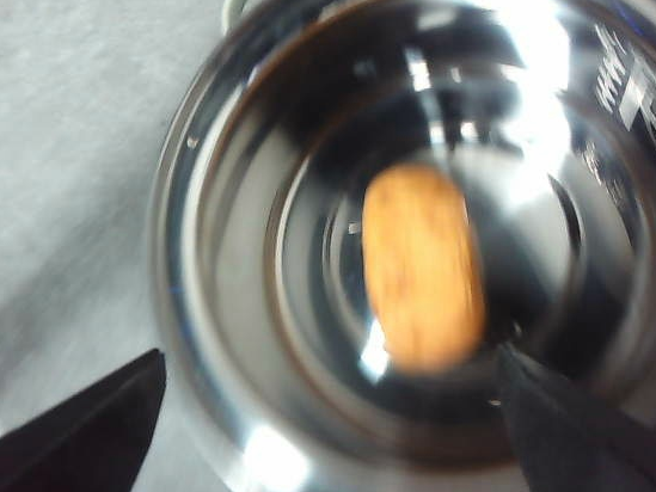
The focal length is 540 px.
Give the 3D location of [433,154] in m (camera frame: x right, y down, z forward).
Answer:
(0.056, -0.049, 0.289)

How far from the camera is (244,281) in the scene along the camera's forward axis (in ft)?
0.858

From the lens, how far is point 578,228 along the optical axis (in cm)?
26.6

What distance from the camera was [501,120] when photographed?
27.1cm

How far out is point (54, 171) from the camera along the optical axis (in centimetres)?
45.4

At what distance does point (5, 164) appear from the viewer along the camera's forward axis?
476mm

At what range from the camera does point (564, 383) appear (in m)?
0.106

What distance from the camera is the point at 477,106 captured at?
271 millimetres

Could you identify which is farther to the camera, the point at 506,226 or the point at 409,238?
the point at 506,226

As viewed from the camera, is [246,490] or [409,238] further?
[409,238]

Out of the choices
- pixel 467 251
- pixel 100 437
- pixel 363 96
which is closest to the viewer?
pixel 100 437

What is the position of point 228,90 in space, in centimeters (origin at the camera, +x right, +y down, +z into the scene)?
(-4.4, -7.0, 24.2)

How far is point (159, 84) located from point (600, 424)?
423 millimetres

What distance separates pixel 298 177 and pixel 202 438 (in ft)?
0.439

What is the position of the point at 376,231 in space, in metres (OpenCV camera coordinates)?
(0.022, -0.007, 0.245)

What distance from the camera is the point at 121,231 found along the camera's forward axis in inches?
16.40

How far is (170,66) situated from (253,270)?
0.248m

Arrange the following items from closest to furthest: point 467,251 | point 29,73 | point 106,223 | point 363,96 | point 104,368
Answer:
point 467,251 → point 363,96 → point 104,368 → point 106,223 → point 29,73

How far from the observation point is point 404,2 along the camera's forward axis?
234 mm

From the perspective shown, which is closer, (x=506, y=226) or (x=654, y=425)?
(x=654, y=425)

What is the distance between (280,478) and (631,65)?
0.196 metres

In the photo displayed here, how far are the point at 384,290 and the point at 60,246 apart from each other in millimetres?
309

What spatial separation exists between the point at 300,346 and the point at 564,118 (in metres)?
0.166
